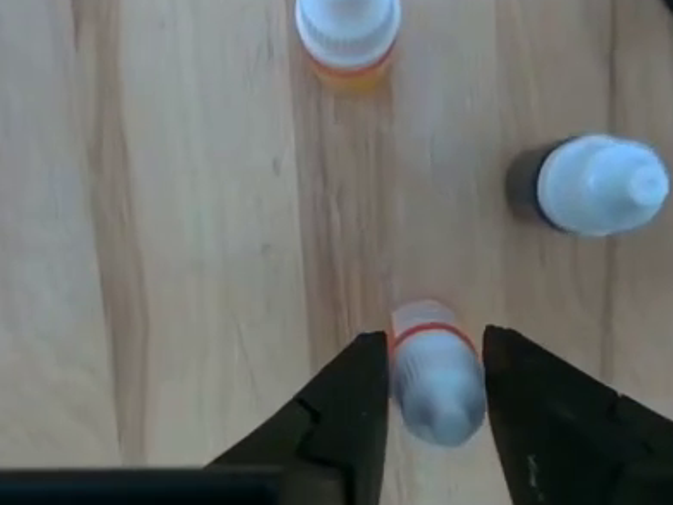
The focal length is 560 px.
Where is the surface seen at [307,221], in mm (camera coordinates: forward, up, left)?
(126, 7, 6)

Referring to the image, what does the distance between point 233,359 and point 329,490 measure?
0.269 feet

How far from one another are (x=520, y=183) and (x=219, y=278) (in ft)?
0.233

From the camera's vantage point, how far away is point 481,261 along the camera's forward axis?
12.5 cm

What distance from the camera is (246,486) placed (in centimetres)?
3.5

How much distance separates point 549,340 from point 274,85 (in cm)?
8.5

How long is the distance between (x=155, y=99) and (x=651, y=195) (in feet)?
0.327

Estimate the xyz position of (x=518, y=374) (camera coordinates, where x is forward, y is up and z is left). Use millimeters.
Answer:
(82, -18, -28)

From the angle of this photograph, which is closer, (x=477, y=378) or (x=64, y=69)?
(x=477, y=378)

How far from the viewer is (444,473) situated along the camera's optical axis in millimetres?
133

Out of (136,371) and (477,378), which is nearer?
(477,378)

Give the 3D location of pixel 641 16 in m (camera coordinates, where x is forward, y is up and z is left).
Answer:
(0.114, 0.051, -0.066)

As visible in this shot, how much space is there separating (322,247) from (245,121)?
0.032 meters

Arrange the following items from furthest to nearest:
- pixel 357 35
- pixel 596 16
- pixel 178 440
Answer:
1. pixel 178 440
2. pixel 596 16
3. pixel 357 35

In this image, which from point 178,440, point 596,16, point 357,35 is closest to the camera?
point 357,35

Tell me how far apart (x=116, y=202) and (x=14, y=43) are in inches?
1.55

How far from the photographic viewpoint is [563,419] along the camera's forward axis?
6.7 cm

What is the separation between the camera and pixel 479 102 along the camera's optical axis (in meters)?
0.119

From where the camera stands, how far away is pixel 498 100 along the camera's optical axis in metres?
0.119

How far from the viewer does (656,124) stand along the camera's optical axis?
0.118 m

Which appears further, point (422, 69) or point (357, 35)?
point (422, 69)

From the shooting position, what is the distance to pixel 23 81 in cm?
12.5

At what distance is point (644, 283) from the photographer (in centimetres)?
12.3
